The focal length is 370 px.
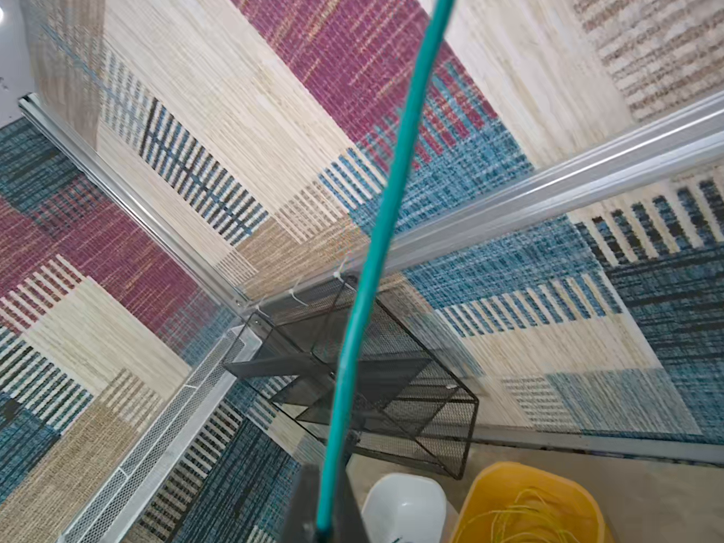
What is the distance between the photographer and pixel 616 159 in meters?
0.275

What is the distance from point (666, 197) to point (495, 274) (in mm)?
171

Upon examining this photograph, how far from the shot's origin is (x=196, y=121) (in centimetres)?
48.1

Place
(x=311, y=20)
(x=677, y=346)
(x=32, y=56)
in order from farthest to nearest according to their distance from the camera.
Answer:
(x=32, y=56)
(x=677, y=346)
(x=311, y=20)

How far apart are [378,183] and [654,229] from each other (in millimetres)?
260

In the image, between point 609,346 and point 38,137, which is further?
point 38,137

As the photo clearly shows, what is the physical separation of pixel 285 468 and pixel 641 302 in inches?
28.07

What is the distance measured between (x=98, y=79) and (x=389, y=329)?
1.884ft

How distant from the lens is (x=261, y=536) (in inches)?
28.99

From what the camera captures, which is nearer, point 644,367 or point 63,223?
point 644,367

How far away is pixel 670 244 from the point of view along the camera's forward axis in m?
0.362

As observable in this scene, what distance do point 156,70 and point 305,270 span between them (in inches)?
13.37

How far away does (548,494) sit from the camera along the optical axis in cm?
49.7

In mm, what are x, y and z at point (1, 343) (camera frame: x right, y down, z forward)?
(-589, 109, 538)

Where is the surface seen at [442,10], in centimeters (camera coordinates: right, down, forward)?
(1.4, -4.6, 7.2)

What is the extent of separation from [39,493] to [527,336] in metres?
0.773

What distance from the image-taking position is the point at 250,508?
2.411ft

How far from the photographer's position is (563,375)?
528mm

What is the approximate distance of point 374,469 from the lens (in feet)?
2.526

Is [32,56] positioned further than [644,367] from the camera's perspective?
Yes

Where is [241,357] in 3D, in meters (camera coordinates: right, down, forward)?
(-0.236, 0.157, 0.691)

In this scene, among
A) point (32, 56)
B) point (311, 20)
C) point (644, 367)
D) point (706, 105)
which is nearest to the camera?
point (706, 105)

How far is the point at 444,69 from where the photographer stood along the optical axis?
326 mm
